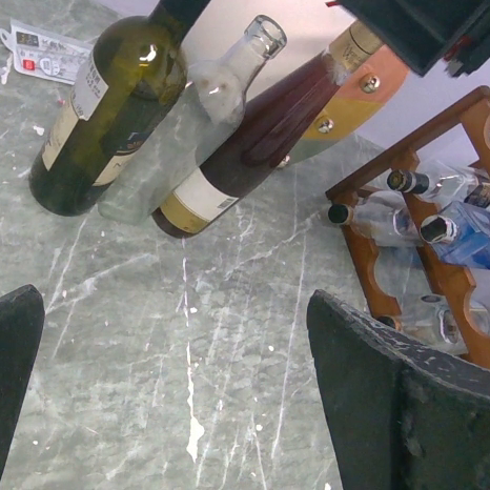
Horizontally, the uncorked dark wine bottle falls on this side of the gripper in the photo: left
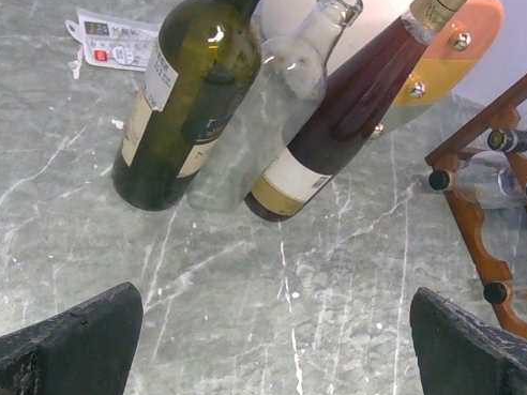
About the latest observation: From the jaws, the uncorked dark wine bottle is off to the right as seen in the photo.
